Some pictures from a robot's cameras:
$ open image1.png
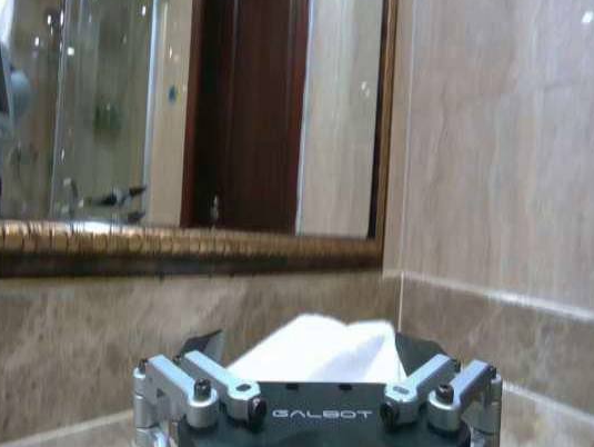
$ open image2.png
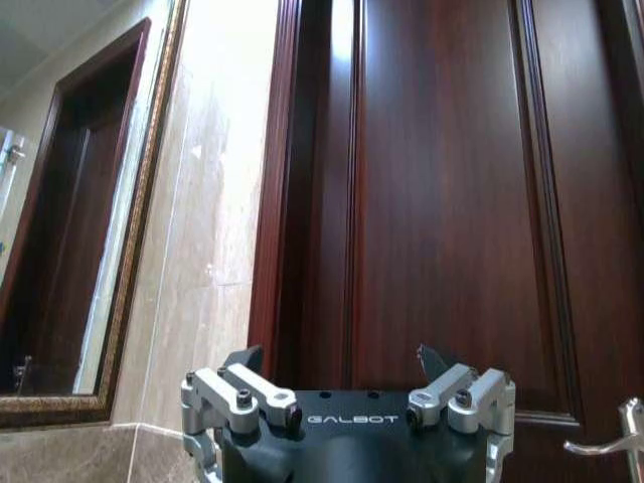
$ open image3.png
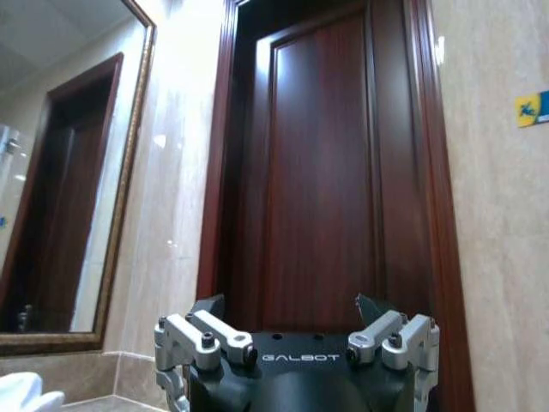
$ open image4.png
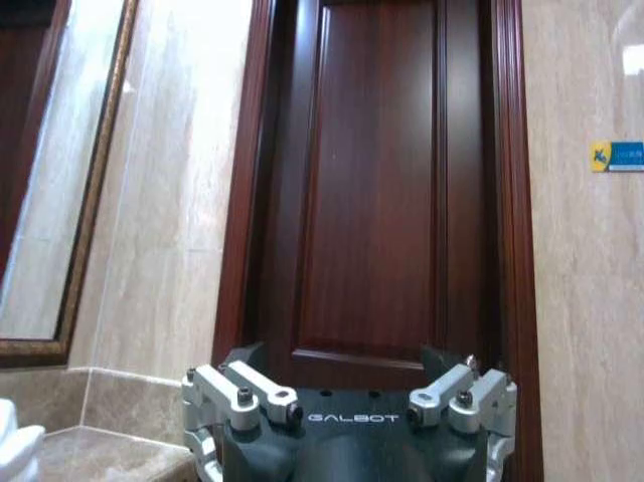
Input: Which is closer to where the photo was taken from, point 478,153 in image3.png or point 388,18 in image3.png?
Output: Comparing point 478,153 in image3.png with point 388,18 in image3.png, the nearer to the camera is point 478,153 in image3.png.
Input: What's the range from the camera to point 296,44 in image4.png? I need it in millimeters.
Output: The distance from the camera to point 296,44 in image4.png is 1072 millimeters.
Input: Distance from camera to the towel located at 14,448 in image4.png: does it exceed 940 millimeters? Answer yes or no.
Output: No
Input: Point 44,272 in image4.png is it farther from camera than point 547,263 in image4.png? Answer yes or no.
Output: Yes
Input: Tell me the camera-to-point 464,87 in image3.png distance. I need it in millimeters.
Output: The depth of point 464,87 in image3.png is 708 millimeters.
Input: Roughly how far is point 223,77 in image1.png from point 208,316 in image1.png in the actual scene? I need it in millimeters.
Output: The 3D distance between point 223,77 in image1.png and point 208,316 in image1.png comes to 1024 millimeters.
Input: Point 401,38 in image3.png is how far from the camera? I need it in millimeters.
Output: Point 401,38 in image3.png has a depth from the camera of 907 millimeters.
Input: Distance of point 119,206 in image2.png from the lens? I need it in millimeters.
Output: Point 119,206 in image2.png has a depth from the camera of 1113 millimeters.
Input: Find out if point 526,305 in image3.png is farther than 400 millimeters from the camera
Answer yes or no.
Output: Yes
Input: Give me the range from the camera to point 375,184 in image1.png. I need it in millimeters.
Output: Point 375,184 in image1.png appears at a camera distance of 698 millimeters.
